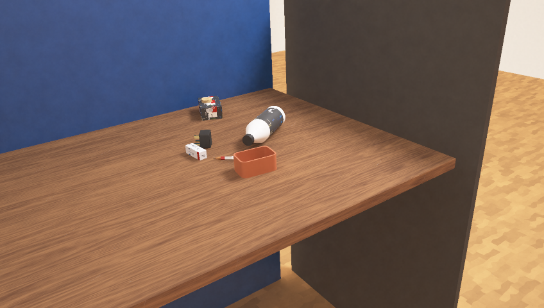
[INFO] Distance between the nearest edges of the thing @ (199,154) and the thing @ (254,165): 105 mm
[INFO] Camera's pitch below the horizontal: 25°
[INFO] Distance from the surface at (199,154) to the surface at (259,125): 183 mm
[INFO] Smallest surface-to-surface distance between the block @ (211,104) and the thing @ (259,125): 157 mm
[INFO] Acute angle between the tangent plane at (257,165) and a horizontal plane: 90°
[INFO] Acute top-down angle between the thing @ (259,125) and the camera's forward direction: 24°
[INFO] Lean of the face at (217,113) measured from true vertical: 0°
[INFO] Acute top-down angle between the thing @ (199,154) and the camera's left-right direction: 49°
